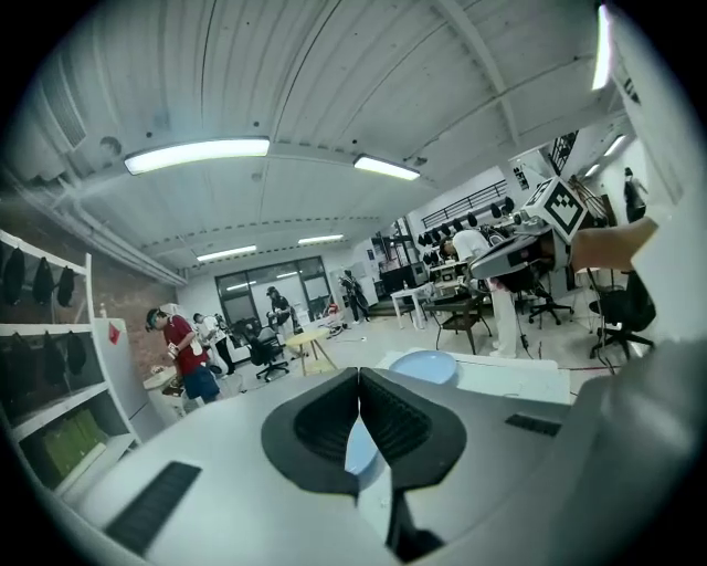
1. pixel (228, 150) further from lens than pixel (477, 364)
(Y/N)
Y
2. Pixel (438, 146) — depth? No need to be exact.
7 feet or so.
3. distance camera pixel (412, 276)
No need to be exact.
Its depth is about 11 feet.
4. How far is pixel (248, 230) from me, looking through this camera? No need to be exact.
The depth is 10 feet.
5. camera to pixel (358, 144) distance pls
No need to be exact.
It's about 6 feet away.
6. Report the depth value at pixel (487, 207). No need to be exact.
Roughly 8 feet.
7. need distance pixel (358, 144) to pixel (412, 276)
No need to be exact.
Somewhere around 8 feet.
